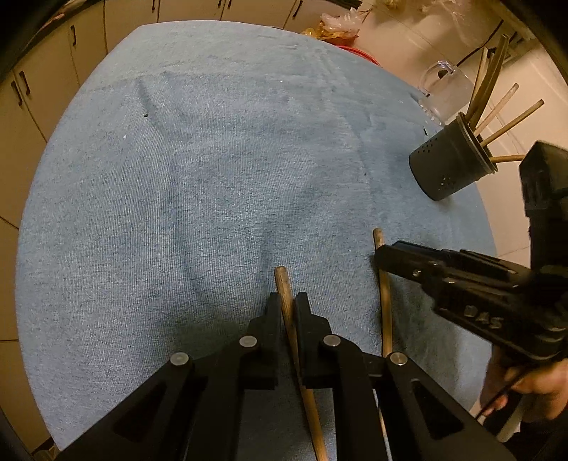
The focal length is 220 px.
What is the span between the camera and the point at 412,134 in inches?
10.33

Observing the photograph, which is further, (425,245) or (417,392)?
(425,245)

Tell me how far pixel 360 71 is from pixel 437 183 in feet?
0.824

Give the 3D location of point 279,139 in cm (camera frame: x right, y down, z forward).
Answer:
(-0.3, -8.4, 16.4)

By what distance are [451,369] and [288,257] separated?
0.779 feet

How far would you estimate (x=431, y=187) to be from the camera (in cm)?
21.3

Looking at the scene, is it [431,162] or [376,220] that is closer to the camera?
[376,220]

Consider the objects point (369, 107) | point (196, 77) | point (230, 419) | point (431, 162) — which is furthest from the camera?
point (369, 107)

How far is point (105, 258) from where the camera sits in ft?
0.321

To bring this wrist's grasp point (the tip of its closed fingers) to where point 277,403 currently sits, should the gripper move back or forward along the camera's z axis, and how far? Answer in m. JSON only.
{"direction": "back", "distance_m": 0.023}

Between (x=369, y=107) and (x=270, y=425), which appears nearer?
(x=270, y=425)

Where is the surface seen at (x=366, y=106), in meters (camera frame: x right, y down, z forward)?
(0.112, -0.184, 0.236)

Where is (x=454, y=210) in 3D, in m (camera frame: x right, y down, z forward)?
(0.254, -0.049, 0.247)

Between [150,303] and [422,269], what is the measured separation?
0.157 metres

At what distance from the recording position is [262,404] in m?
0.105

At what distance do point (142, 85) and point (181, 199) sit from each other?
146 millimetres

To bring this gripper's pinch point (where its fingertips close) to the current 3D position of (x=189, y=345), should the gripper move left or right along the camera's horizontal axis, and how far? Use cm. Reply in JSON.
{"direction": "left", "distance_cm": 5.2}

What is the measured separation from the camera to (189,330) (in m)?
0.106

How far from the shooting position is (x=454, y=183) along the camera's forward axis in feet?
0.622

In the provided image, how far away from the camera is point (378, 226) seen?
174 millimetres

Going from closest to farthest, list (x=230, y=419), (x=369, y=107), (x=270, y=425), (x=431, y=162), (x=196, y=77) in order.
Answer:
(x=230, y=419), (x=270, y=425), (x=196, y=77), (x=431, y=162), (x=369, y=107)

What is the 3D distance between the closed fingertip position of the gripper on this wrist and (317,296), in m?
0.023

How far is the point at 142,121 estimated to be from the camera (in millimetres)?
127

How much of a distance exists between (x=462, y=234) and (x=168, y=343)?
36.0 cm

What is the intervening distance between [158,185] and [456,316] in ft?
0.590

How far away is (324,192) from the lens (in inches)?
6.42

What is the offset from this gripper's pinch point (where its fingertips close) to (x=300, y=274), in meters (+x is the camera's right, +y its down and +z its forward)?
(0.011, -0.015, 0.007)
